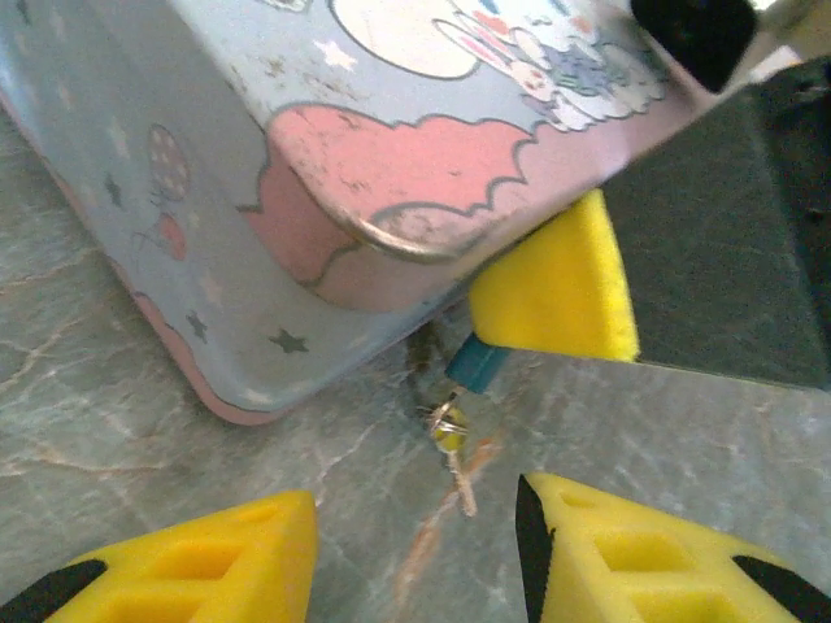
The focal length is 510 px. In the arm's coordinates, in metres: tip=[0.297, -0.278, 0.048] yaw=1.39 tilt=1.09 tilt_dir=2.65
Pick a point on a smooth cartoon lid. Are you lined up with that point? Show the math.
Smooth cartoon lid: at (390, 156)
Where the gripper would land if it went straight down: (339, 530)
Error right in the image ≈ -0.027 m (as if seen from straight overhead; perspective puts the point's pixel right of the landing spot)
Error up in the image ≈ 0.035 m
Image right, in the arm's axes = (cos(yaw), sin(yaw)) = (cos(1.39), sin(1.39)) = (0.180, 0.984)
Image up, in the arm's axes = (-sin(yaw), cos(yaw)) = (-0.984, 0.180)
Move = error right · image right + error up · image up = -0.027 · (0.180, 0.984) + 0.035 · (-0.984, 0.180) = (-0.039, -0.020) m
Target = tip + move = (0.297, -0.278) + (-0.039, -0.020) = (0.258, -0.298) m
Distance to move = √((-0.039)² + (-0.020)²) = 0.044 m
Lined up (within 0.02 m)? 0.044 ≥ 0.02, so no
